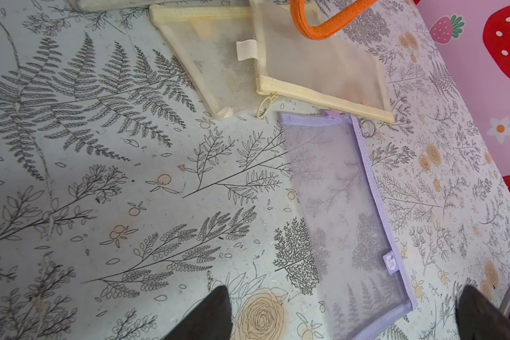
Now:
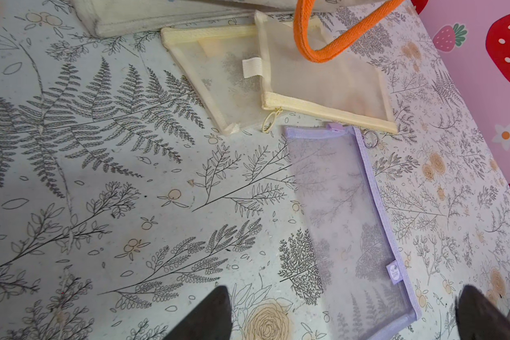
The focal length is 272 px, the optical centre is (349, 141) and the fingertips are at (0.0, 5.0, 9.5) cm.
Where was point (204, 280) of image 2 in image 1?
[196, 268]
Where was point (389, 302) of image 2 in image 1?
[385, 292]
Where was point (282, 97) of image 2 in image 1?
[278, 82]
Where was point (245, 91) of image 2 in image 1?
[239, 74]
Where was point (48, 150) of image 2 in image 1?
[26, 130]
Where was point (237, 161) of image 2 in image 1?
[231, 147]
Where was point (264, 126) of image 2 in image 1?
[259, 112]
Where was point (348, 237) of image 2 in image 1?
[344, 227]
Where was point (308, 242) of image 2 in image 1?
[304, 232]
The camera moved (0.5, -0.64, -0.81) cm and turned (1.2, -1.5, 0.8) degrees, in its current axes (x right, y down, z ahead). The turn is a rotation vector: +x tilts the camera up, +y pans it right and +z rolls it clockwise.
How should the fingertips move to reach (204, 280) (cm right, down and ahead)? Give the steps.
Same point in image 1: (196, 268)
Lens distortion: small
Without the rotation = (196, 268) rotated by (-1.2, 1.5, -0.8) degrees = (206, 275)
Disparity in y = 275 - 280 = -5 px, too small to triangulate
Depth: about 20.9 cm
Right of the camera: about -11.1 cm
Down from the camera: about 10.0 cm
From the fingertips = (right, down, depth) - fingertips = (-11.1, 10.0, 20.9) - (0.0, 5.0, 9.5) = (-11.1, 5.0, 11.4) cm
Between the fingers? no
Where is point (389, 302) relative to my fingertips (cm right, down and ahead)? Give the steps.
Same point in image 1: (385, 292)
Lens distortion: small
Without the rotation = (385, 292) rotated by (-1.2, 1.5, -0.8) degrees = (395, 300)
Disparity in x = 395 - 389 = 6 px, too small to triangulate
Depth: about 29.9 cm
Right of the camera: about 4.4 cm
Down from the camera: about 16.6 cm
From the fingertips = (right, down, depth) - fingertips = (4.4, 16.6, 29.9) - (0.0, 5.0, 9.5) = (4.4, 11.6, 20.4) cm
Between the fingers? no
